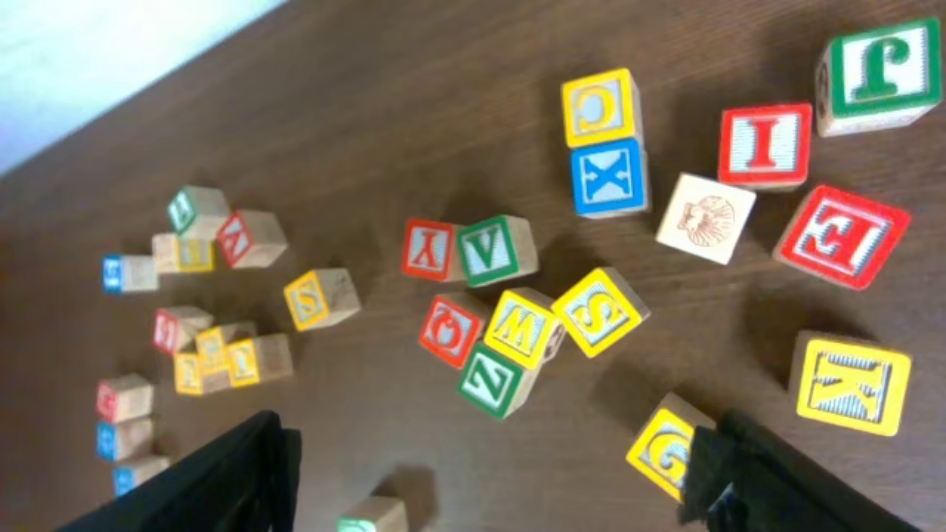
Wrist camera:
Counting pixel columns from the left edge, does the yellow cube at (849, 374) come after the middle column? yes
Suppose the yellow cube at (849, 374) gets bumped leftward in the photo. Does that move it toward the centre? yes
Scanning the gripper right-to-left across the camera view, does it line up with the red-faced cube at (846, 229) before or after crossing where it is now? before
